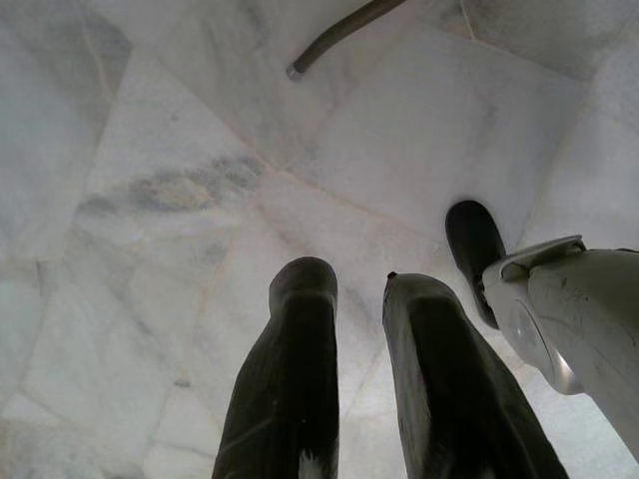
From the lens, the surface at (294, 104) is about 677 millimetres away.
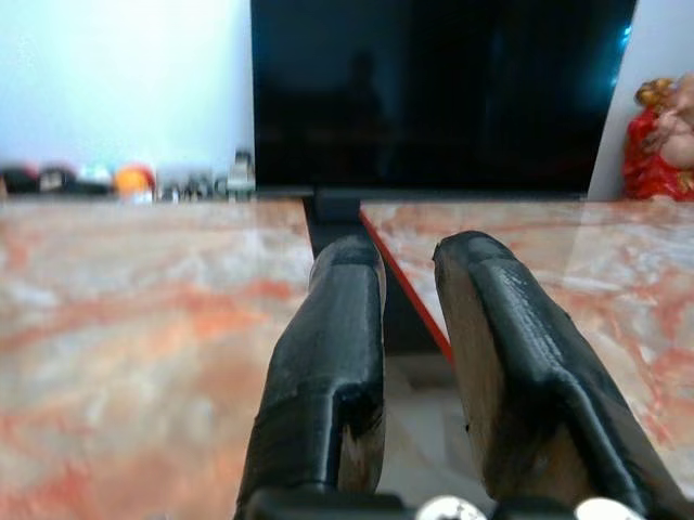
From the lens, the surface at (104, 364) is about 352 millimetres away.
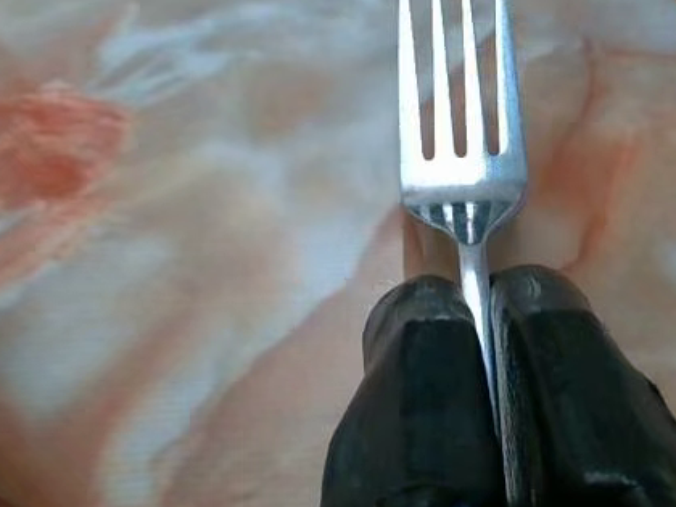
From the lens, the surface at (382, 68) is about 174 millimetres away.
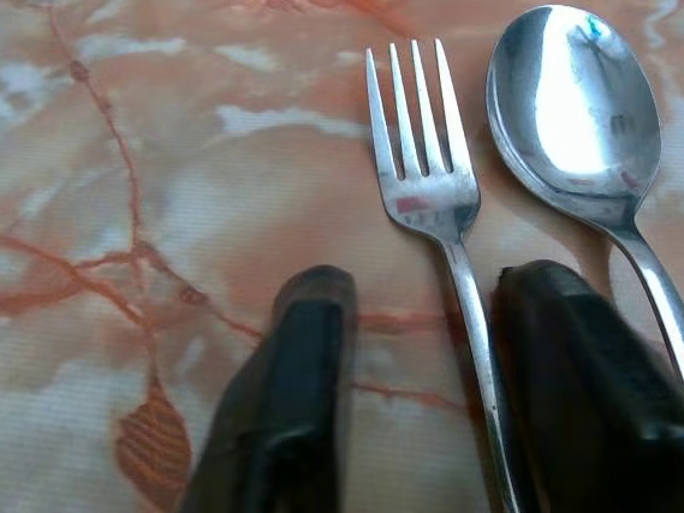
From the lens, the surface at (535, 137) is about 110 millimetres away.
